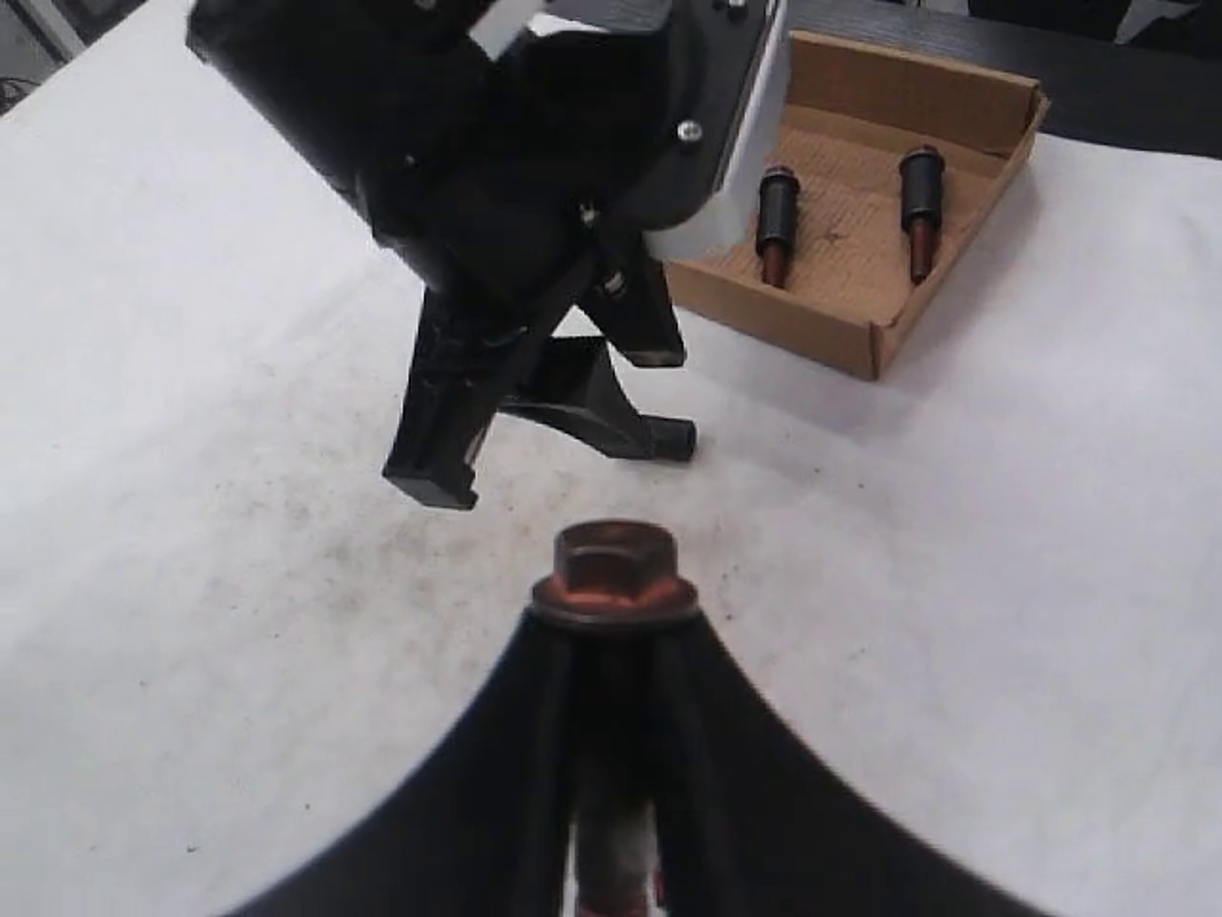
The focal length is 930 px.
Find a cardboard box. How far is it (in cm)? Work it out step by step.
Position in the image: (863, 104)
Edges: (776, 345), (931, 58)
Span in the image = √((931 − 776)² + (345 − 58)²) = 326 px
Real span ≈ 15.7 cm
Depth = focal length × real span ÷ span in the image = 930 × 15.7 ÷ 326 = 44.8 cm
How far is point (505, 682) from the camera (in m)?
0.094
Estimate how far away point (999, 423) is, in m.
0.374
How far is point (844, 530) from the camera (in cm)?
36.5
